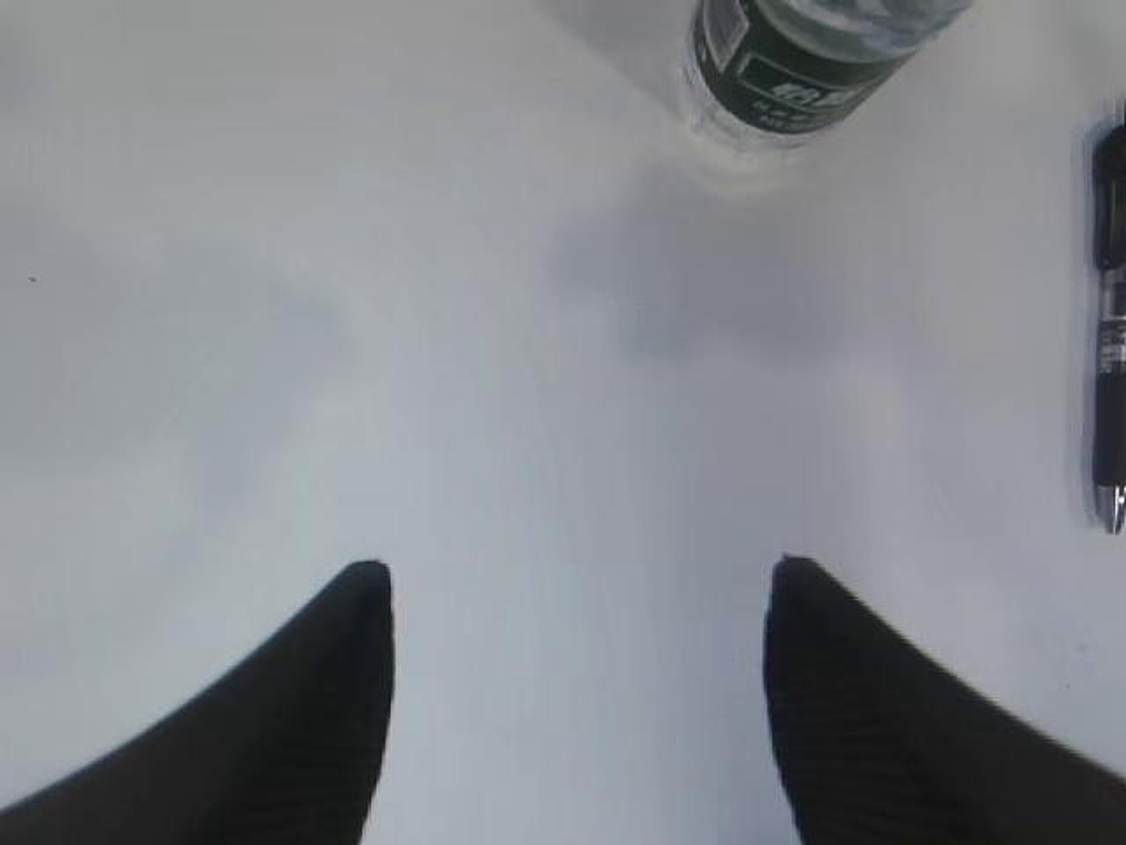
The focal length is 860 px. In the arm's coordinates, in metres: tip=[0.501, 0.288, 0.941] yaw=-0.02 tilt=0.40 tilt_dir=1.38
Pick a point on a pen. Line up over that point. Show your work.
Pen: pixel (1109, 333)
Spot straight below the gripper: (537, 506)
Gap right in the image ≈ 0.185 m
Gap up in the image ≈ 0.057 m
Image right, in the arm's axes = (cos(yaw), sin(yaw)) = (cos(-0.02), sin(-0.02)) = (1.000, -0.020)
Image up, in the arm's axes = (-sin(yaw), cos(yaw)) = (0.020, 1.000)
Move = gap right × image right + gap up × image up = 0.185 × (1.000, -0.020) + 0.057 × (0.020, 1.000) = (0.186, 0.053) m
New position = tip + move = (0.501, 0.288) + (0.186, 0.053) = (0.687, 0.341) m
Length of the move = √(0.186² + 0.053²) = 0.193 m
Lined up to begin with (within 0.02 m)? 0.193 ≥ 0.02, so no
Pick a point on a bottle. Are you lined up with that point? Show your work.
Bottle: pixel (792, 62)
Spot straight below the gripper: (537, 506)
Gap right in the image ≈ 0.058 m
Gap up in the image ≈ 0.114 m
Image right, in the arm's axes = (cos(yaw), sin(yaw)) = (cos(-0.02), sin(-0.02)) = (1.000, -0.020)
Image up, in the arm's axes = (-sin(yaw), cos(yaw)) = (0.020, 1.000)
Move = gap right × image right + gap up × image up = 0.058 × (1.000, -0.020) + 0.114 × (0.020, 1.000) = (0.060, 0.113) m
New position = tip + move = (0.501, 0.288) + (0.060, 0.113) = (0.561, 0.401) m
Length of the move = √(0.060² + 0.113²) = 0.128 m
Lined up (within 0.02 m)? 0.128 ≥ 0.02, so no
